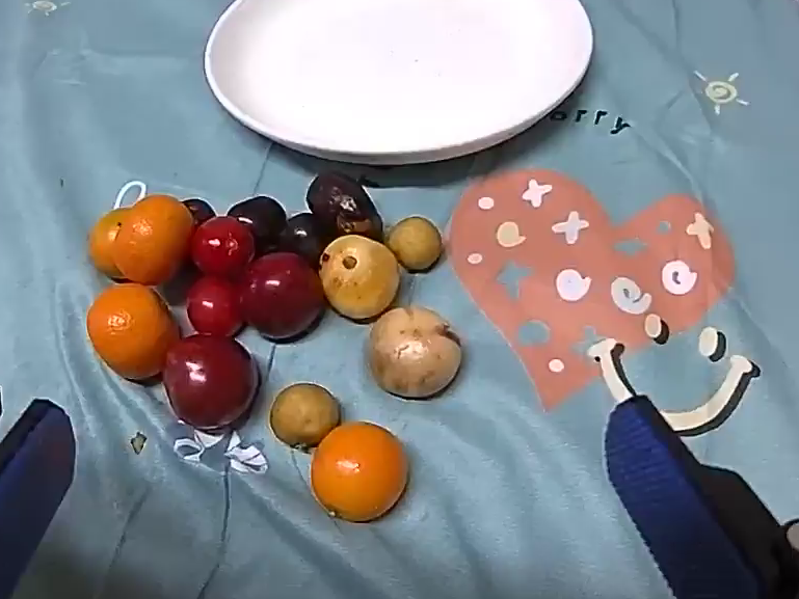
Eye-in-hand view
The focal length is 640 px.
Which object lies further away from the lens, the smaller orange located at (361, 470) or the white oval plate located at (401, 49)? The white oval plate.
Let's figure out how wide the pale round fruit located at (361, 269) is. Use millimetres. 36 millimetres.
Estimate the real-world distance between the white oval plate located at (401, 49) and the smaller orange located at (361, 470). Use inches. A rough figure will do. 12 inches.
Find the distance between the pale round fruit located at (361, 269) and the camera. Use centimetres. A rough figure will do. 28 centimetres.
